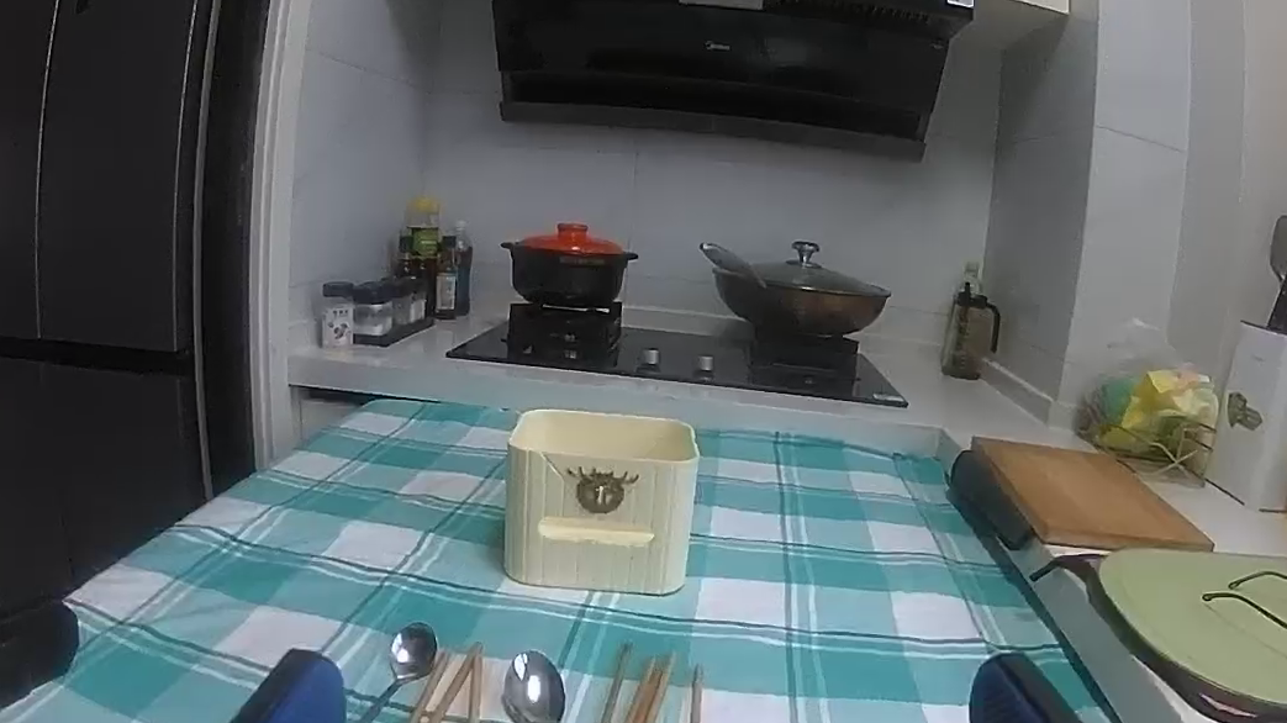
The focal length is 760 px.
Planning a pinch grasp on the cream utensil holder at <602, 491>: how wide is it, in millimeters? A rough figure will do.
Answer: 151 mm
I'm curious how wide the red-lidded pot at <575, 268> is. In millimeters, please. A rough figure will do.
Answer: 200 mm
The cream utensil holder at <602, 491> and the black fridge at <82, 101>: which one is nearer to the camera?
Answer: the cream utensil holder
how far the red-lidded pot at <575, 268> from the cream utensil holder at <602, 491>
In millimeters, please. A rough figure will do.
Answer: 746 mm
